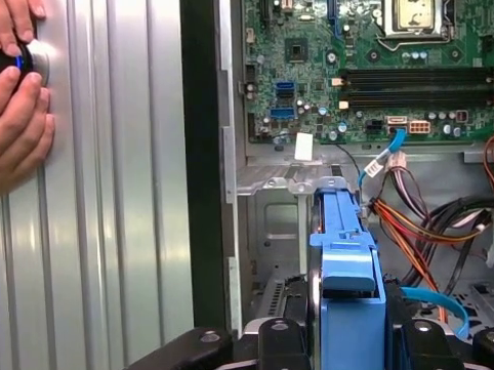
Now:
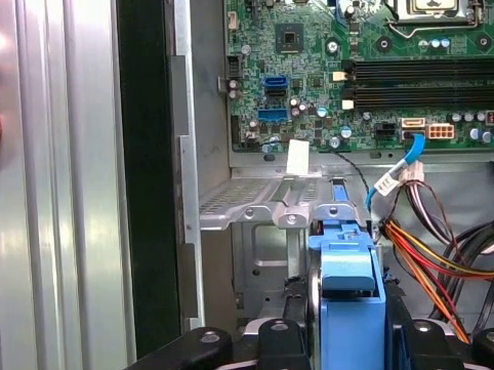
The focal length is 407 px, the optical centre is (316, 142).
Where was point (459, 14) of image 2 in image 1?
[435, 32]
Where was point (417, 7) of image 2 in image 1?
[401, 26]
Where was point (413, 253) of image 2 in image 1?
[396, 224]
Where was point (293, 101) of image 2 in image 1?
[299, 102]
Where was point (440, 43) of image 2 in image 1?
[419, 55]
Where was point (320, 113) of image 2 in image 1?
[321, 111]
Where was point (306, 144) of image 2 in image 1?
[311, 136]
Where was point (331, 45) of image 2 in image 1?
[330, 56]
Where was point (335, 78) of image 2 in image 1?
[334, 83]
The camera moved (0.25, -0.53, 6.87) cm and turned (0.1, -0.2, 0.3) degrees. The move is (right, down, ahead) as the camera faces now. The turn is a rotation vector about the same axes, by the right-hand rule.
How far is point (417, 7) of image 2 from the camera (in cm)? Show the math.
Match in image 1: (401, 26)
Lens distortion: small
With the camera's turn undone = (401, 26) rotated by (-0.1, 0.2, -0.3) degrees = (402, 26)
Disparity in y = 26 - 7 = 19 px
Pixels from centre = 26 - 142 = -116 px
Depth = (focal length * move down - pixels from centre * move ahead) / disparity = (407 * (-0.53) - (-116) * 6.87) / 19 = (-215.71 - (-796.92)) / 19 = 581.21 / 19 = 30.6 cm
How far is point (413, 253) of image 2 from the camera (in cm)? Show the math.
Match in image 1: (396, 224)
Lens distortion: small
With the camera's turn undone = (396, 224) rotated by (-0.1, 0.2, -0.3) degrees = (398, 224)
Disparity in y = 224 - 253 = -29 px
Pixels from centre = 224 - 142 = 82 px
Depth = (focal length * move down - pixels from centre * move ahead) / disparity = (407 * (-0.53) - 82 * 6.87) / (-29) = (-215.71 - 563.34) / (-29) = -779.05 / (-29) = 26.9 cm
